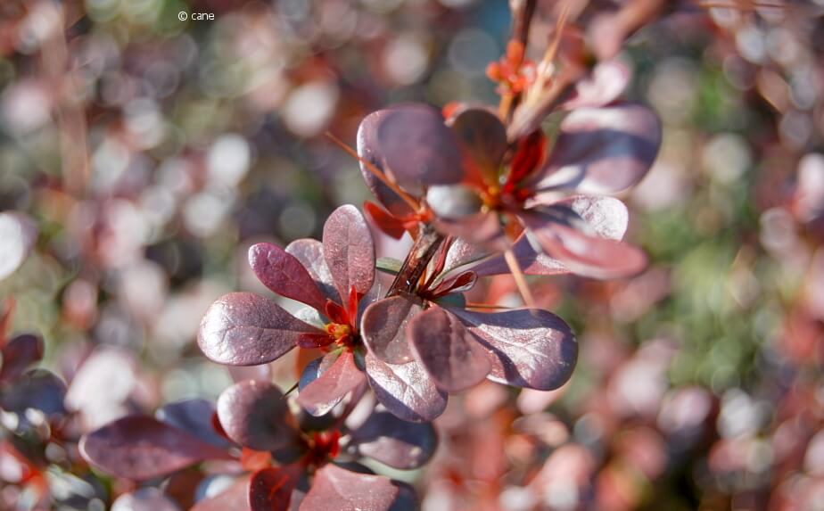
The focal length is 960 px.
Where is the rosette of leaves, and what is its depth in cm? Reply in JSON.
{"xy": [265, 452], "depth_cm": 13.3}
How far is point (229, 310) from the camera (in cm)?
11.7
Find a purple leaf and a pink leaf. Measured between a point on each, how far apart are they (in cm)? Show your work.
Purple leaf: pixel (144, 448), depth ≈ 13.6 cm
Pink leaf: pixel (525, 346), depth ≈ 11.6 cm
Difference in the image plane ≈ 5.4 cm
Depth difference = 13.6 − 11.6 = 2.0 cm
Distance = √(difference in the image plane² + depth difference²) = √(5.4² + 2.0²) = 5.8 cm
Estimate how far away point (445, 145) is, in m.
0.106
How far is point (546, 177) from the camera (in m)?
0.116
